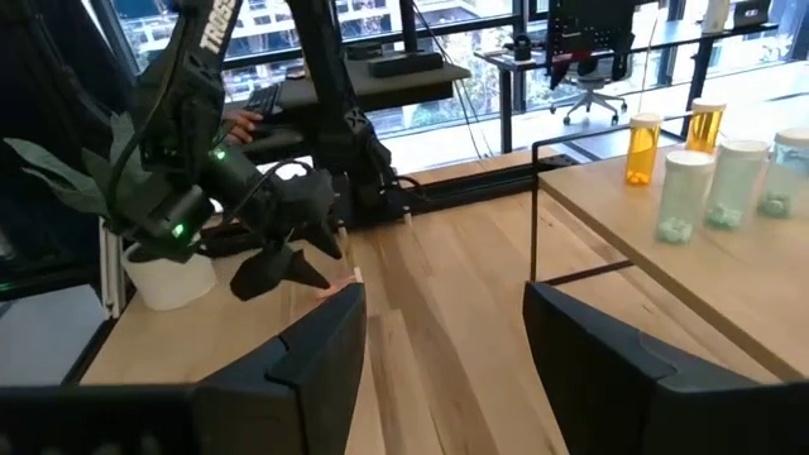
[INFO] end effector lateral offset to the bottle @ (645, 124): right by 0.186 m
